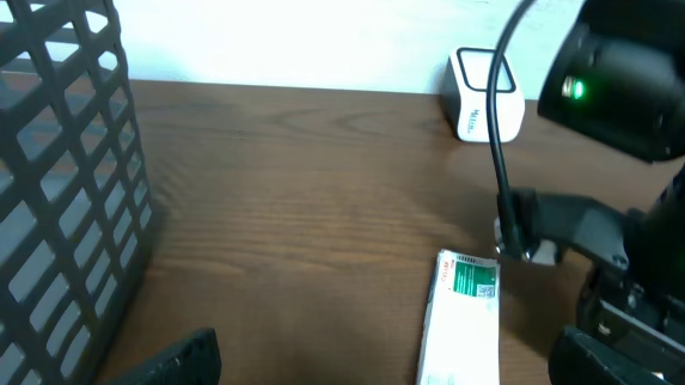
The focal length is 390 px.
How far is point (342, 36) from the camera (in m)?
0.542
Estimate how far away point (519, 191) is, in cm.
25.6
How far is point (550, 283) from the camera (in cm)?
35.2
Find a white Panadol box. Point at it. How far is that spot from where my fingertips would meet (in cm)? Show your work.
Where the fingertips would meet: pixel (381, 347), depth: about 9.5 cm
White Panadol box: pixel (458, 374), depth: about 25.6 cm
Ahead = object depth - fingertip depth = 25.6 - 9.5 = 16.1 cm
Right of the fingertips: about 4.9 cm
Down from the fingertips: about 7.5 cm
Distance = sqrt(ahead^2 + right^2 + down^2) = sqrt(16.1^2 + 4.9^2 + 7.5^2) = 18.4 cm
